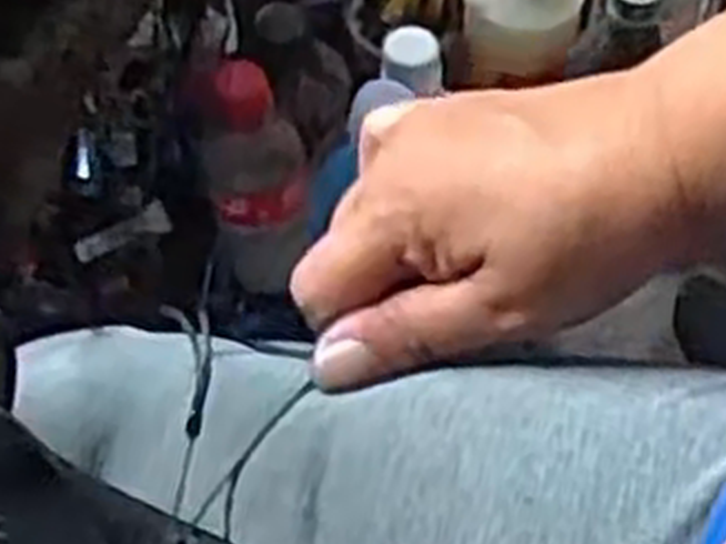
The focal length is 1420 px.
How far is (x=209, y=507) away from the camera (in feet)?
1.170

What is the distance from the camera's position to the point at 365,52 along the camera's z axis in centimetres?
84.5

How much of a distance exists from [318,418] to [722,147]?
0.126 m

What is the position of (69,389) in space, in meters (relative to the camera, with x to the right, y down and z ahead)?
(-0.079, 0.032, 0.390)

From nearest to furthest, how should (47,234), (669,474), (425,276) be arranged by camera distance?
(669,474)
(425,276)
(47,234)

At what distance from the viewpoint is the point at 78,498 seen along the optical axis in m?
0.345

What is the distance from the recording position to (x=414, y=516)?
0.351 meters

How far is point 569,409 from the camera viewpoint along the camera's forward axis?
1.204ft

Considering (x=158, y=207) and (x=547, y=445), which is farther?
(x=158, y=207)

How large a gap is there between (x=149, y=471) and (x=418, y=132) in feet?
0.392

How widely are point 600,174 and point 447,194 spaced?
4.1 cm

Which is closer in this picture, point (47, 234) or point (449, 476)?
point (449, 476)

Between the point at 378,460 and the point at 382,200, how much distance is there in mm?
72

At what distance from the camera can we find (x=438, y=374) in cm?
38.3

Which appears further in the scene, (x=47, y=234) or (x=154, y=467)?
(x=47, y=234)

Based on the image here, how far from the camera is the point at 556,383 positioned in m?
0.377

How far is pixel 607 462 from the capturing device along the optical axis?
353 millimetres

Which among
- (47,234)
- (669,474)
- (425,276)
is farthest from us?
(47,234)

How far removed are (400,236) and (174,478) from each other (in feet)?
0.285

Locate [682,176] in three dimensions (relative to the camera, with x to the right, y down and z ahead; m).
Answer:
(0.083, -0.025, 0.366)

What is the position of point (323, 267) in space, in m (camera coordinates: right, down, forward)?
(-0.011, -0.001, 0.393)

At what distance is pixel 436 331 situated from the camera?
1.256ft

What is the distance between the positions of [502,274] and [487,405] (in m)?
0.035
